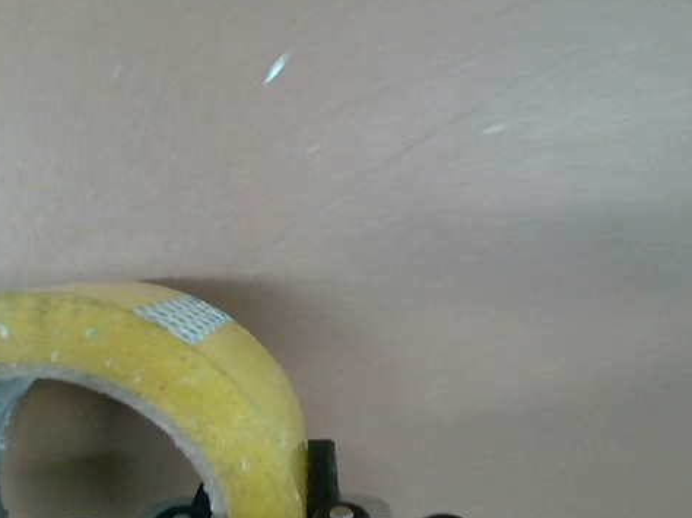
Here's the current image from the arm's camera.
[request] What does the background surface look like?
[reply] It is a plain, smooth, beige-brown surface with a few light marks.
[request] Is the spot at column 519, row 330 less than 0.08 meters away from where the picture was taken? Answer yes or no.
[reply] No.
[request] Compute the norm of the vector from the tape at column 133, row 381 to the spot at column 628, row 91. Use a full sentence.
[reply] The real-world distance between the tape at column 133, row 381 and the spot at column 628, row 91 is approximately 0.172 meters.
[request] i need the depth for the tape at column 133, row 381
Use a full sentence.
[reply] The distance between the lens and the tape at column 133, row 381 is 0.107 meters.
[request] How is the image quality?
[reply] The image is somewhat soft and grainy, with dull, uneven lighting.
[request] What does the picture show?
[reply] A roll of yellowish tape sits at the lower left against a plain beige-brown surface, with some black parts at the bottom edge.
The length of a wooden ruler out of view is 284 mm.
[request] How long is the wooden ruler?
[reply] The wooden ruler is 284 mm long.
